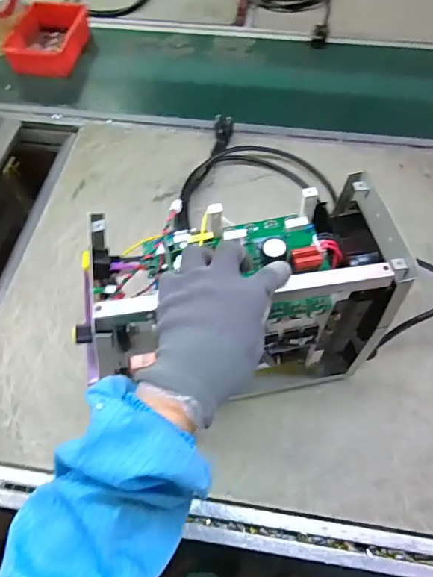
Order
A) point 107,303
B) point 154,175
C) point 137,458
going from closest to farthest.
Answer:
point 137,458 < point 107,303 < point 154,175

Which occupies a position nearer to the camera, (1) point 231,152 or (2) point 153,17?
(1) point 231,152

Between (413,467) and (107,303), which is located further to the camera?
(413,467)

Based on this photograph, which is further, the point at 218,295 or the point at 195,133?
the point at 195,133

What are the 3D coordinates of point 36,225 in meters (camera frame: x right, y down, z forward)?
(-0.295, -0.103, 0.717)

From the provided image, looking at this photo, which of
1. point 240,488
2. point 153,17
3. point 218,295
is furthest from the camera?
point 153,17

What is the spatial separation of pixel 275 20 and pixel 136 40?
335 mm

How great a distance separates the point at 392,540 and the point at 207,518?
0.665 ft

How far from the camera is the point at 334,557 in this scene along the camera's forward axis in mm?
479

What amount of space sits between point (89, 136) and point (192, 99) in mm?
244

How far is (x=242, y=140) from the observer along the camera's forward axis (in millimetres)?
795

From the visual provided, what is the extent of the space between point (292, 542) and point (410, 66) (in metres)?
0.839

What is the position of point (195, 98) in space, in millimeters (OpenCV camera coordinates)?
(-44, -410, 933)

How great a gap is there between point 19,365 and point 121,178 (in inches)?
13.93

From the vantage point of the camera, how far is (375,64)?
87.3 centimetres

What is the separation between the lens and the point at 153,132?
0.829m

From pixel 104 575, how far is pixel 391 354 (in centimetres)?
44.8

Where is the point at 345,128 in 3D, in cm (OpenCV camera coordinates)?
(24.6, -30.7, 83.1)

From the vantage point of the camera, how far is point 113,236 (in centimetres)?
69.7

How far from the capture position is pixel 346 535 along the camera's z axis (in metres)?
0.488

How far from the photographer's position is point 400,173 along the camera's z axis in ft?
2.513

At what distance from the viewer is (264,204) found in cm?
73.6

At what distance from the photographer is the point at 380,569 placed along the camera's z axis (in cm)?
47.8
